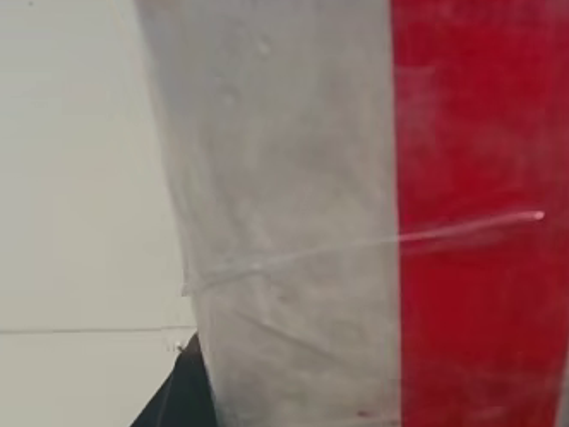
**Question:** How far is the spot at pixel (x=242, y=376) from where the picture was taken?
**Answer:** Somewhere near 6.1 centimetres.

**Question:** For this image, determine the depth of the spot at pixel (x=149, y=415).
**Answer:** Roughly 6.5 centimetres from the viewpoint.

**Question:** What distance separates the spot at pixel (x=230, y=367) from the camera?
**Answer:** Approximately 6.2 centimetres.

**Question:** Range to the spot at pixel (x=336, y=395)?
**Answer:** I'd estimate 5.8 centimetres.

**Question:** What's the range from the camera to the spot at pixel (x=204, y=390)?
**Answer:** Its depth is about 6.8 centimetres.

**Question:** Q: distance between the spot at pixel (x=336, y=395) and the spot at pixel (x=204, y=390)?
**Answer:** Around 1.6 centimetres.

